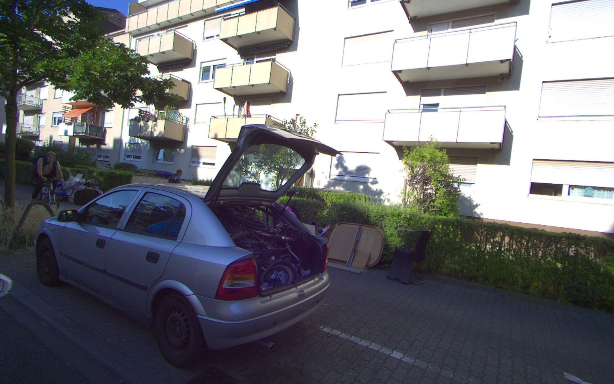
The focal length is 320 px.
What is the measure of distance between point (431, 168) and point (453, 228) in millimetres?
3646

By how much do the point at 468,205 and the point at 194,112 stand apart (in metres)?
17.5

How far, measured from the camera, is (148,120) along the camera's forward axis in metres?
21.1

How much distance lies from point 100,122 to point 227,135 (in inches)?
702

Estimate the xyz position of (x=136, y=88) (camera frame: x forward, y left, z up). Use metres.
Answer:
(5.74, 3.13, 1.95)

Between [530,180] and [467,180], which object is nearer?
[530,180]

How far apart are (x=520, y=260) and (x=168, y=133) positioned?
804 inches

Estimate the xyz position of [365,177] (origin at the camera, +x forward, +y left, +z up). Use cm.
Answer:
(1482, -268, 103)

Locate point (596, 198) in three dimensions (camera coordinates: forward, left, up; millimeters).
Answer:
(10609, -9680, 54)

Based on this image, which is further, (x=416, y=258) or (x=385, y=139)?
(x=385, y=139)

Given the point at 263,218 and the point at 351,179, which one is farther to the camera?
the point at 351,179

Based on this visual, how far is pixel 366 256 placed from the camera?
6.50m

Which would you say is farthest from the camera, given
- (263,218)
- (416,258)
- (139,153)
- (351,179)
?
(139,153)

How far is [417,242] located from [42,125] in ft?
136

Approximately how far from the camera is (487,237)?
5.58 meters

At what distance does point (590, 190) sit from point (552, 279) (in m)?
8.03

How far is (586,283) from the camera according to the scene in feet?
16.1

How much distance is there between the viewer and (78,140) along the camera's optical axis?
2965cm

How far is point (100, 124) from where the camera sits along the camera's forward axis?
2791 cm

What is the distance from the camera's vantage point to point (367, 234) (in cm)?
675

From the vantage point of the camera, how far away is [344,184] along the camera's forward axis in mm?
15256

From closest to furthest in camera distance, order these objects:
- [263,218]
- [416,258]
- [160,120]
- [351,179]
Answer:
[263,218] < [416,258] < [351,179] < [160,120]

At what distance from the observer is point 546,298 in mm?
5297
